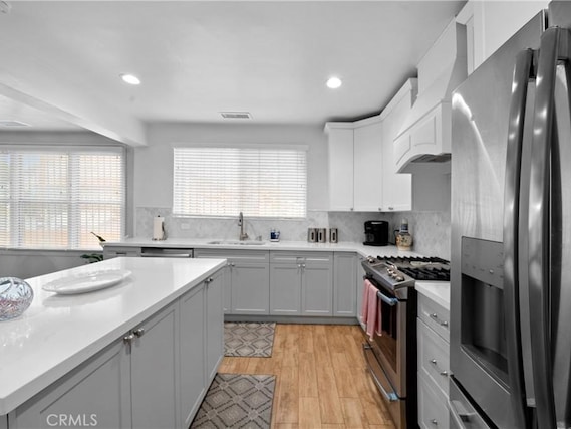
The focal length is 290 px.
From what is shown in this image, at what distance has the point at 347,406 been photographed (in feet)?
6.87

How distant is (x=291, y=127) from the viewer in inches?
168

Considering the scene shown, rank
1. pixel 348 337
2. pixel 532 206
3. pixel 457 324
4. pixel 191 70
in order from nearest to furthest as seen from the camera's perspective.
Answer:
pixel 532 206 < pixel 457 324 < pixel 191 70 < pixel 348 337

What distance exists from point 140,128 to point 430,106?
3.76 m

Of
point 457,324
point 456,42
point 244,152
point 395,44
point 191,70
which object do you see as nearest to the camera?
point 457,324

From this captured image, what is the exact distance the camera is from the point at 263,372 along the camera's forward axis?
8.27ft

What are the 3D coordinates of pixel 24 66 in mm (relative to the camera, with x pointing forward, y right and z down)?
(2316, -2084, -1177)

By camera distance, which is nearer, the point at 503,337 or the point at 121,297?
the point at 503,337

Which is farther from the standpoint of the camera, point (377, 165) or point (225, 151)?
point (225, 151)

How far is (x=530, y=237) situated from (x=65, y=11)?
263 cm

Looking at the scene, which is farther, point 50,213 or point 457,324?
point 50,213

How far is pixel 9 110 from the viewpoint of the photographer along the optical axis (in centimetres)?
358

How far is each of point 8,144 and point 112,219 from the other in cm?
202

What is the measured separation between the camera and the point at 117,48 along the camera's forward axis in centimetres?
226

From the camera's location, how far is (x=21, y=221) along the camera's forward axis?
4519mm

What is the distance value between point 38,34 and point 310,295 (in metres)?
3.43

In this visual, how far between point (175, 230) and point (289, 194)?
1.77 metres

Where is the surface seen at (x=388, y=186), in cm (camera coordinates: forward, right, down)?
(323, 112, -31)

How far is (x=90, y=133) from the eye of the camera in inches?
175

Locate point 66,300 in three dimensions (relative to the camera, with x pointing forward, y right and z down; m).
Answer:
(1.29, -0.97, 0.38)

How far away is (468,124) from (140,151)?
441 cm

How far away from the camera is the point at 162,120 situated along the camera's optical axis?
4.12 metres

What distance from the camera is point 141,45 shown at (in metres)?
2.22
